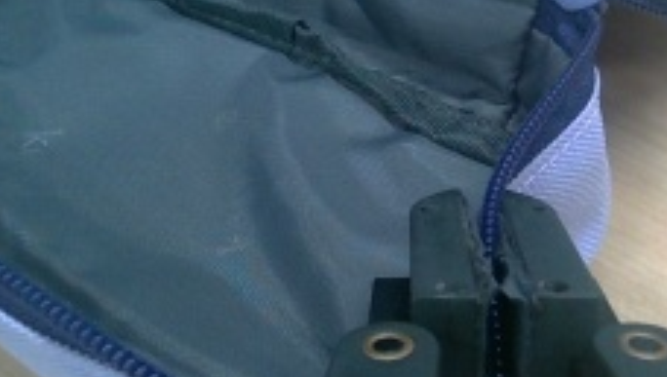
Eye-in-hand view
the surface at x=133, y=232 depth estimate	12.7cm.
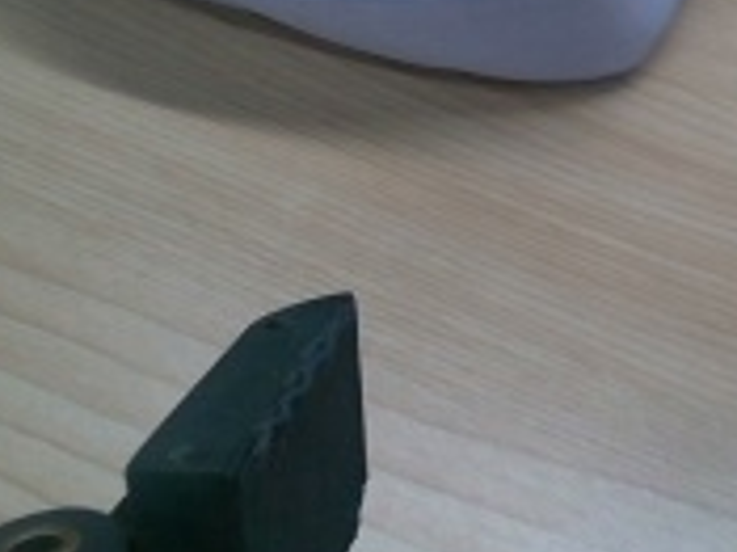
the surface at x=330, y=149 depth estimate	21.9cm.
